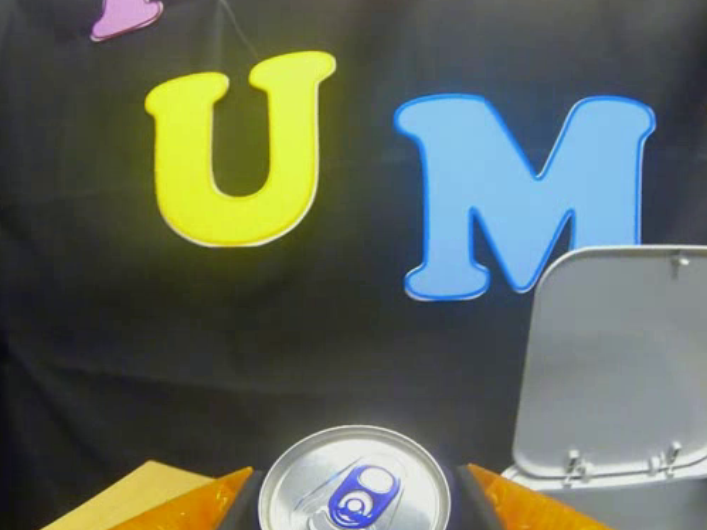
sensor-to-spot at pixel x=156, y=295 distance: 67 centimeters
camera range to the spot at pixel x=264, y=515: 11 centimeters
depth of the spot at pixel x=19, y=523: 82 centimeters
lens-to-spot at pixel x=689, y=374 distance: 23 centimeters
